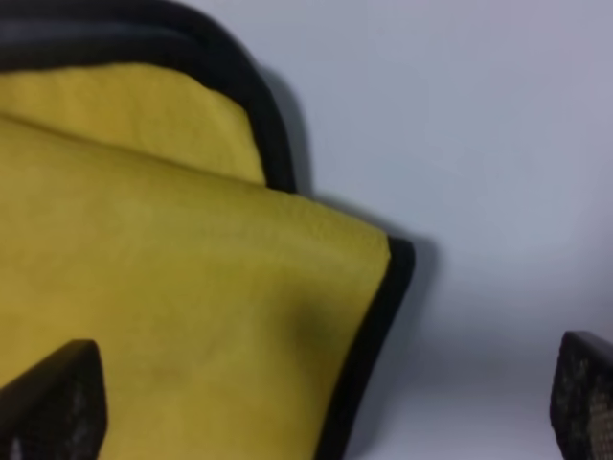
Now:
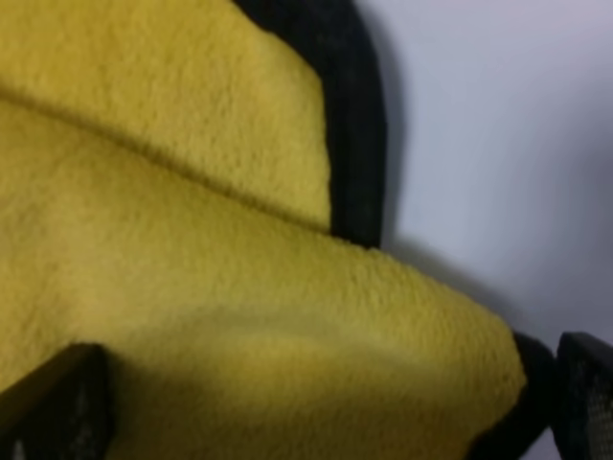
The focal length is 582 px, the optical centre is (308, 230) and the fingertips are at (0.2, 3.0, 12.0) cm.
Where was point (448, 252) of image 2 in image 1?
[355, 199]
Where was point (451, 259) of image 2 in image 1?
[358, 203]
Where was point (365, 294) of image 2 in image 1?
[289, 213]
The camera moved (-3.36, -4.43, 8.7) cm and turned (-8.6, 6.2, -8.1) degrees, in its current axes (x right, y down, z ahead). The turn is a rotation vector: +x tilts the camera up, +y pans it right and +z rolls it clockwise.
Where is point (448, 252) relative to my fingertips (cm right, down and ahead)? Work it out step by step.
Same point in image 1: (355, 199)
Lens distortion: small
With the camera's turn undone = (355, 199) rotated by (8.6, -6.2, 8.1) degrees = (303, 113)
Disparity in x = 303 − 448 = -145 px
Pixels from centre = 303 − 308 = -5 px
Depth = (focal length × move right − pixels from centre × move ahead) / disparity = (582 × (-3.36) − (-5) × 8.7) / (-145) = (-1955.52 − (-43.5)) / (-145) = -1912.02 / (-145) = 13.2 cm
Right of the camera = (x − centre x) × depth / focal length = (448 − 308) × 13.2 / 582 = 3.2 cm
Down from the camera = (y − centre y) × depth / focal length = (252 − 230) × 13.2 / 582 = 0.5 cm
Offset = (right, down, depth) − fingertips = (3.2, 0.5, 13.2) − (0.2, 3.0, 12.0) = (3.0, -2.5, 1.2) cm
Between the fingers? no
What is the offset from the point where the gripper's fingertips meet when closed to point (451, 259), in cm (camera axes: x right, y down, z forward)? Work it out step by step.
Same point in image 1: (358, 203)
Lens distortion: small
With the camera's turn undone = (358, 203) rotated by (8.6, -6.2, 8.1) degrees = (305, 118)
Disparity in x = 305 − 451 = -146 px
Pixels from centre = 305 − 308 = -3 px
Depth = (focal length × move right − pixels from centre × move ahead) / disparity = (582 × (-3.36) − (-3) × 8.7) / (-146) = (-1955.52 − (-26.1)) / (-146) = -1929.42 / (-146) = 13.2 cm
Right of the camera = (x − centre x) × depth / focal length = (451 − 308) × 13.2 / 582 = 3.2 cm
Down from the camera = (y − centre y) × depth / focal length = (259 − 230) × 13.2 / 582 = 0.7 cm
Offset = (right, down, depth) − fingertips = (3.2, 0.7, 13.2) − (0.2, 3.0, 12.0) = (3.0, -2.3, 1.2) cm
Between the fingers? no
